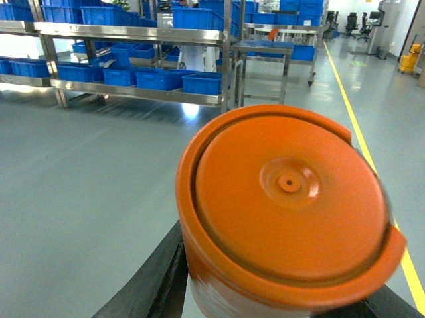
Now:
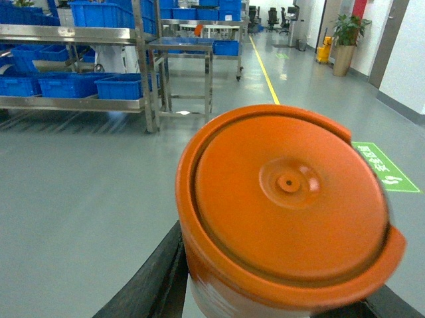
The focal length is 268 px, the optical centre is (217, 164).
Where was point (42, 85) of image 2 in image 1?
[138, 77]
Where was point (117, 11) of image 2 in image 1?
[210, 15]
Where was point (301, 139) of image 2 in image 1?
moved
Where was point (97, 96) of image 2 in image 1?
[181, 90]
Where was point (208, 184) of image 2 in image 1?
moved
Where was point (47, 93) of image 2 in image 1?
[141, 84]
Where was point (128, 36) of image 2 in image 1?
[217, 38]
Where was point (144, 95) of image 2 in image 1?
[222, 92]
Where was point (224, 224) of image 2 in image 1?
moved
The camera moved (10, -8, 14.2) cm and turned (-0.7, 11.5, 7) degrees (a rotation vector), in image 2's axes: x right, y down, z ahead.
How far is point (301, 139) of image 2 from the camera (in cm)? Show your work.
Match in image 1: it moved, so can't triangulate
Depth by eye ≈ 6.6 cm
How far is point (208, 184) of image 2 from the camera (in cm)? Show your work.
Match in image 1: it moved, so can't triangulate
Depth by eye ≈ 6.4 cm
